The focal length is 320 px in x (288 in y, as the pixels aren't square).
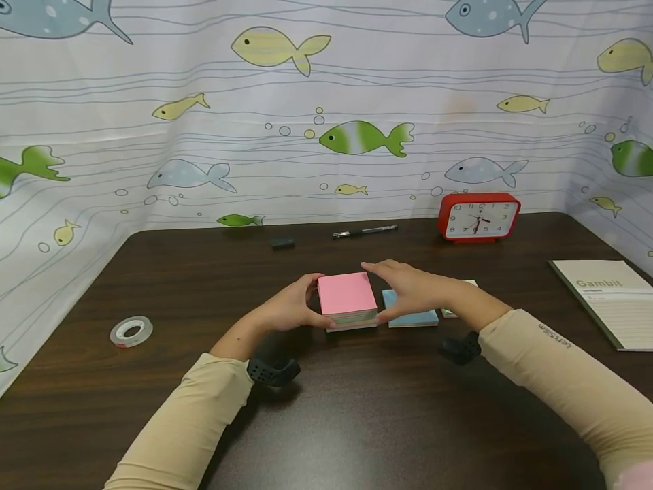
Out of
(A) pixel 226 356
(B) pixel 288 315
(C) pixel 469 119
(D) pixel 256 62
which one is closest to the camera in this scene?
(A) pixel 226 356

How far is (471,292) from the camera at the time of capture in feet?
1.138

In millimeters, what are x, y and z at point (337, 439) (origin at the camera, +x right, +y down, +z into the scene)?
(13, 243, 355)

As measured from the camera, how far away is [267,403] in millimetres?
387

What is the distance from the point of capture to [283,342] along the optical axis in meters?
0.468

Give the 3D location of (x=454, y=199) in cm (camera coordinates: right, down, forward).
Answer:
(24.8, -9.7, 59.3)

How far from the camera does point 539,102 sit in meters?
0.541

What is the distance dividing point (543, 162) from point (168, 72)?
2.320 feet

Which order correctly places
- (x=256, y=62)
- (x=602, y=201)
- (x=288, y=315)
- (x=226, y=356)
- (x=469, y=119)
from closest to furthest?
(x=226, y=356)
(x=288, y=315)
(x=256, y=62)
(x=469, y=119)
(x=602, y=201)

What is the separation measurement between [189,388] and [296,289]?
0.553 feet

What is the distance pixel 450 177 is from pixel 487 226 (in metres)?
0.138

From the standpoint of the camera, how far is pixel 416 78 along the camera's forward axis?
0.500m

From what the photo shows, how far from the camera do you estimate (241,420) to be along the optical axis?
0.376 meters

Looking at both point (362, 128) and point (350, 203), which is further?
point (350, 203)

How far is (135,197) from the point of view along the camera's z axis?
626mm

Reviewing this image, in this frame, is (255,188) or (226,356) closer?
(226,356)

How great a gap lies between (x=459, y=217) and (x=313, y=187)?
0.304 meters

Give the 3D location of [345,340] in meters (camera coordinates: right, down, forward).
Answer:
(0.029, 0.156, 0.462)

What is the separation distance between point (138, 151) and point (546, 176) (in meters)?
0.801

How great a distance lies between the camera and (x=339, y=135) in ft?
1.866

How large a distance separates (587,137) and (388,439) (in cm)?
70.8

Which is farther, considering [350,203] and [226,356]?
[350,203]

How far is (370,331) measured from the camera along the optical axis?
47.4 cm
